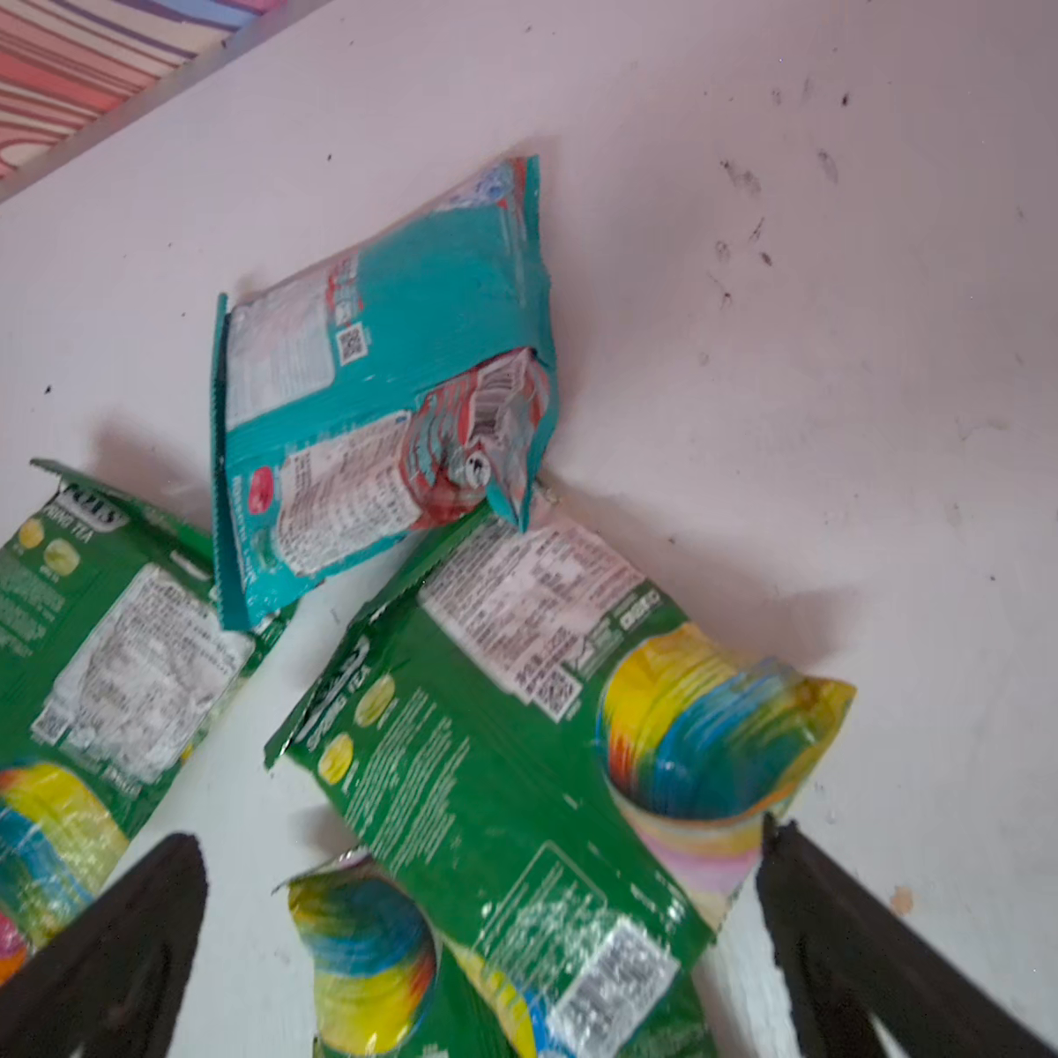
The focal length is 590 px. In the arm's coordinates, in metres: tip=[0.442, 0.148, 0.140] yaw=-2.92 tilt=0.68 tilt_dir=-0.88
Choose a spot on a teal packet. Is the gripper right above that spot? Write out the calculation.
Teal packet: pixel (385, 387)
Spot straight below the gripper: (562, 752)
Error right in the image ≈ -0.064 m
Error up in the image ≈ 0.113 m
Image right, in the arm's axes = (cos(yaw), sin(yaw)) = (cos(-2.92), sin(-2.92)) = (-0.976, -0.220)
Image up, in the arm's axes = (-sin(yaw), cos(yaw)) = (0.220, -0.976)
Move = error right · image right + error up · image up = -0.064 · (-0.976, -0.220) + 0.113 · (0.220, -0.976) = (0.087, -0.096) m
Goal = tip + move = (0.442, 0.148) + (0.087, -0.096) = (0.529, 0.052) m
Length of the move = √(0.087² + (-0.096)²) = 0.130 m
Lined up (within 0.02 m)? 0.130 ≥ 0.02, so no
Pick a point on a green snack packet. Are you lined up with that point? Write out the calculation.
Green snack packet: pixel (68, 681)
Spot straight below the gripper: (562, 752)
Error right in the image ≈ -0.199 m
Error up in the image ≈ 0.013 m
Image right, in the arm's axes = (cos(yaw), sin(yaw)) = (cos(-2.92), sin(-2.92)) = (-0.976, -0.220)
Image up, in the arm's axes = (-sin(yaw), cos(yaw)) = (0.220, -0.976)
Move = error right · image right + error up · image up = -0.199 · (-0.976, -0.220) + 0.013 · (0.220, -0.976) = (0.197, 0.031) m
Goal = tip + move = (0.442, 0.148) + (0.197, 0.031) = (0.639, 0.179) m
Length of the move = √(0.197² + 0.031²) = 0.199 m
Lined up (within 0.02 m)? 0.199 ≥ 0.02, so no
